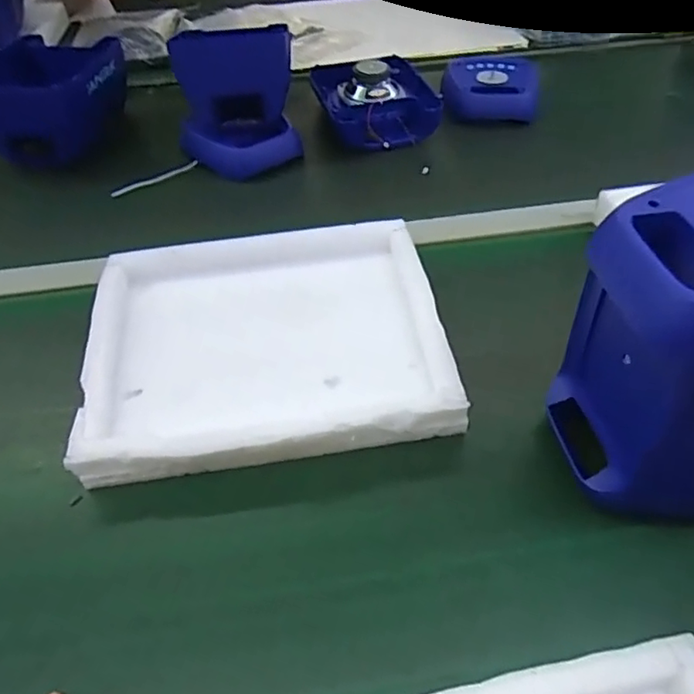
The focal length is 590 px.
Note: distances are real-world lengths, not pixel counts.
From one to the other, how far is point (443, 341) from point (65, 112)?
2.372 feet

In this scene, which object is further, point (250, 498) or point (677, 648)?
point (250, 498)

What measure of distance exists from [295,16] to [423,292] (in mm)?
991

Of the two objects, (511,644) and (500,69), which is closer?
(511,644)

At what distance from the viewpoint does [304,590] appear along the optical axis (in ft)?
1.597

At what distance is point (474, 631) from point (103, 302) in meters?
0.485

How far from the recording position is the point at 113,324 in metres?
0.627

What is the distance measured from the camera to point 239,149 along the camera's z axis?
2.935 feet

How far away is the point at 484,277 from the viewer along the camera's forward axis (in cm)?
67.8

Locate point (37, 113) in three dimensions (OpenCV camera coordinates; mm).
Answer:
(-476, -359, 911)

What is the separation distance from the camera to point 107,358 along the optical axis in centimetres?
59.5

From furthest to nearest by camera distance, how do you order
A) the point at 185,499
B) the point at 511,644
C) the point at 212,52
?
the point at 212,52
the point at 185,499
the point at 511,644

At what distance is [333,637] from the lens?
0.462 m

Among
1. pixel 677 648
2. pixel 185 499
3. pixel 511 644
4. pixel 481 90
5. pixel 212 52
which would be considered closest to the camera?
pixel 677 648

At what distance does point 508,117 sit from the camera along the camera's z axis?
3.284 feet

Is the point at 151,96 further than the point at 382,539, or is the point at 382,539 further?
the point at 151,96

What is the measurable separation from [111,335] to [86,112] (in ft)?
1.604

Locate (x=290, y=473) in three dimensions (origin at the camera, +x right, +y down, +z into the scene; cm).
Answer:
(-5.2, 11.7, 54.7)

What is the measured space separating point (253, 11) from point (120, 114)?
19.41 inches

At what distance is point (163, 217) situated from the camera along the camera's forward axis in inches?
39.16

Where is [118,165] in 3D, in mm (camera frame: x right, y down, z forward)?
(-391, -310, 1014)

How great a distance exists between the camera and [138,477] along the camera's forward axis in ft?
1.703

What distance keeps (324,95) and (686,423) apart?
81.6 cm
